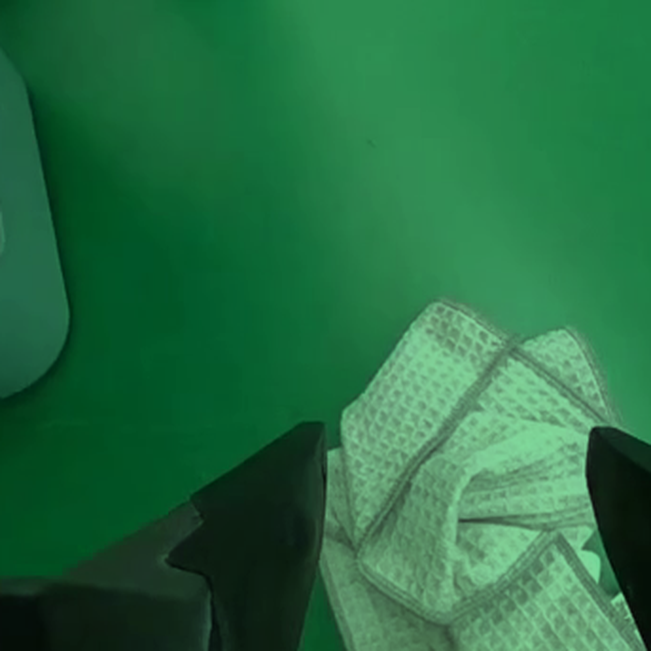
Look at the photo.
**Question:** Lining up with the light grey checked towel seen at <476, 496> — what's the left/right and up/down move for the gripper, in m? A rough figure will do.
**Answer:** right by 0.02 metres / down by 0.11 metres

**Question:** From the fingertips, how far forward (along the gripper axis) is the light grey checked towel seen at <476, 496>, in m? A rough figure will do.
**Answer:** ~0.15 metres

